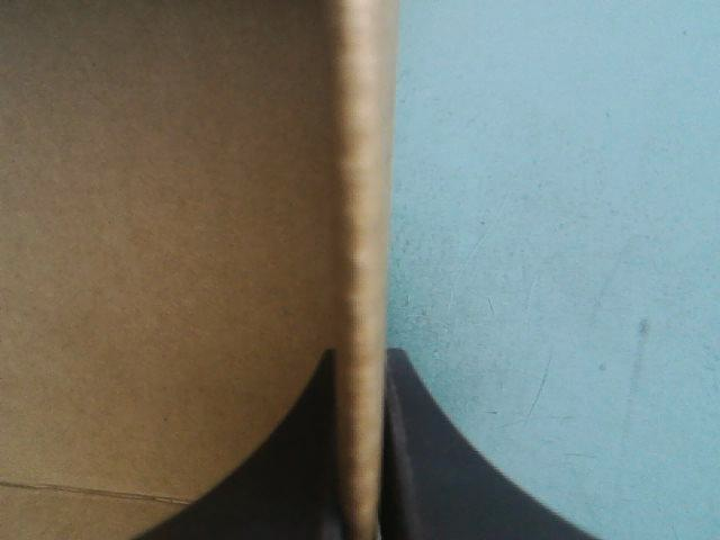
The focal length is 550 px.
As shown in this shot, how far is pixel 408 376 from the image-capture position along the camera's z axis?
0.106 meters

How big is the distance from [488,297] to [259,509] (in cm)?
31.2

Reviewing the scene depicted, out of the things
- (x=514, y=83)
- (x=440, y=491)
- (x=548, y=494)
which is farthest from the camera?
(x=514, y=83)

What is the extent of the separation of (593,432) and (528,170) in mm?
172

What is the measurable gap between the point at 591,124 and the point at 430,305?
0.555 ft

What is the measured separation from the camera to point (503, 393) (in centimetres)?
34.9

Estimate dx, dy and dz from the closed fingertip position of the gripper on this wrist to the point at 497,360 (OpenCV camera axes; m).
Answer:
(0.087, 0.042, 0.231)

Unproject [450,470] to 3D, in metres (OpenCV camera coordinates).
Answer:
(0.012, 0.031, 0.075)

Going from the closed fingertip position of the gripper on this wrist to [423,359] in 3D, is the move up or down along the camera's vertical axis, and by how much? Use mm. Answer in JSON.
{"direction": "down", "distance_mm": 42}

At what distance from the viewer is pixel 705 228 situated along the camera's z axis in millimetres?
369

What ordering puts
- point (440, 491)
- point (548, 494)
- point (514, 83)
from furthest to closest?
point (514, 83) → point (548, 494) → point (440, 491)

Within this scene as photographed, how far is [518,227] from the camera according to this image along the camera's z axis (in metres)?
0.372

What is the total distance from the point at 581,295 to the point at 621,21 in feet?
0.662

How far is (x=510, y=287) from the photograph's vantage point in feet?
1.192

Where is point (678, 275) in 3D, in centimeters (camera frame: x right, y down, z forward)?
(20.7, 2.0, 36.2)

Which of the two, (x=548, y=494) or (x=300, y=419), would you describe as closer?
(x=300, y=419)

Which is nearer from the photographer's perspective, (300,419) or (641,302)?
(300,419)

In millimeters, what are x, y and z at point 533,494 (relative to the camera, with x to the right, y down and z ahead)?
(105, 150, 335)

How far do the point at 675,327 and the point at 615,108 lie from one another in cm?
15.3

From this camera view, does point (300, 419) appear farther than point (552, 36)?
No

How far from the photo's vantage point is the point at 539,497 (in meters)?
0.334

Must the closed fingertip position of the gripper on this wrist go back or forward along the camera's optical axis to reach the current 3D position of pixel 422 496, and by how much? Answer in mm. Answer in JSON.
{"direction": "back", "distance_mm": 52}

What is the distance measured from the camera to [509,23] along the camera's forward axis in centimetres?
40.4

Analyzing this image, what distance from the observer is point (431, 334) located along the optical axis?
35.8 centimetres

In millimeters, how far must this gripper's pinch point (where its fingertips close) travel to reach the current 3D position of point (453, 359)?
243

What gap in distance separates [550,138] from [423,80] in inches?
3.84

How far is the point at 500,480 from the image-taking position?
0.073 metres
